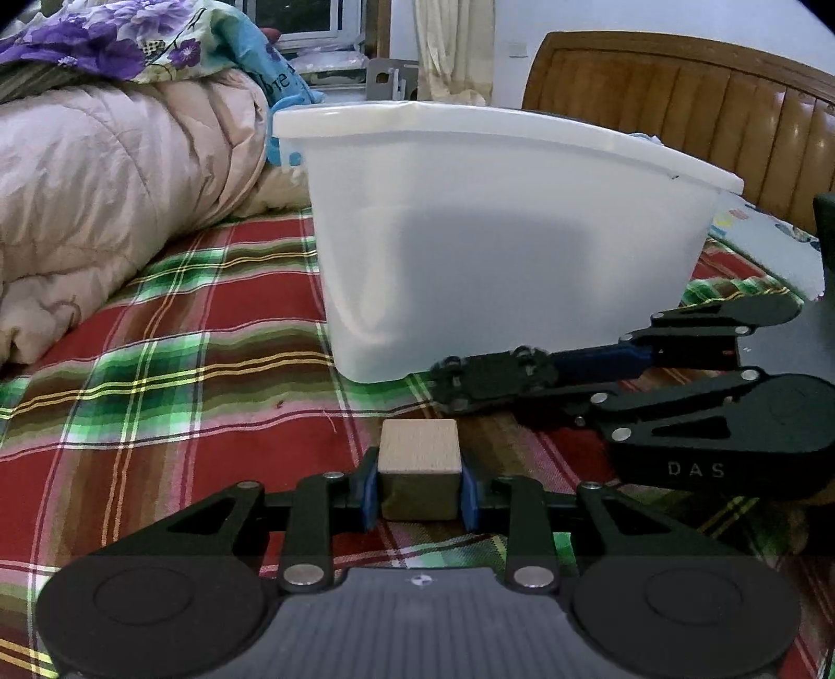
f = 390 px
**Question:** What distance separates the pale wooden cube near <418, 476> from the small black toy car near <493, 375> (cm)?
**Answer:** 8.2 cm

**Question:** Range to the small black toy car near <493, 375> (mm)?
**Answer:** 189 mm

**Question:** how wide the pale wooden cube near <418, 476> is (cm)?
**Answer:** 2.7 cm

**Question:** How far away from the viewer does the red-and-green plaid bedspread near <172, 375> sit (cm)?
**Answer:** 19.8 cm

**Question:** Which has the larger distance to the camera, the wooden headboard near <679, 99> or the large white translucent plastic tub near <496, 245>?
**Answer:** the wooden headboard

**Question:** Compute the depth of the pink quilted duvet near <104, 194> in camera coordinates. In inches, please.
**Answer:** 9.1 in

